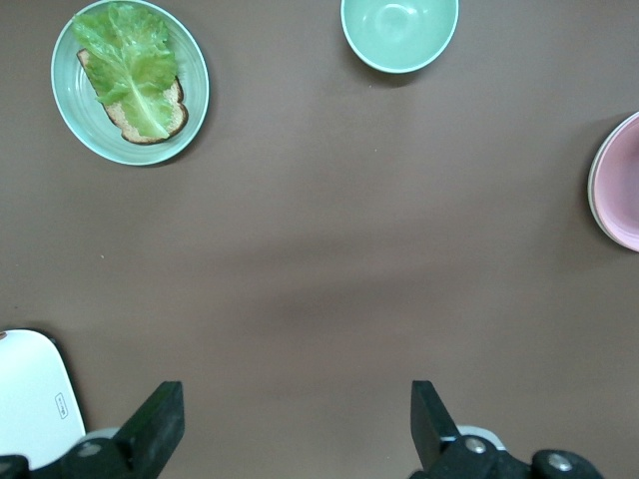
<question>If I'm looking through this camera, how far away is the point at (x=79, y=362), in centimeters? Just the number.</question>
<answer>59.1</answer>
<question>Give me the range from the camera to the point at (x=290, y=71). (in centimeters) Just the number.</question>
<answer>50.0</answer>
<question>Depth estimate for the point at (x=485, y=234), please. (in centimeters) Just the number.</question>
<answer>54.0</answer>
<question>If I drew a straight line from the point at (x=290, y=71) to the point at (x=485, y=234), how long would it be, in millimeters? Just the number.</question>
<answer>345</answer>
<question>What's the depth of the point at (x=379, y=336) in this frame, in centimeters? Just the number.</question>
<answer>57.4</answer>
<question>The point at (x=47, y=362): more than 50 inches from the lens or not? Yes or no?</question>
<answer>No.</answer>
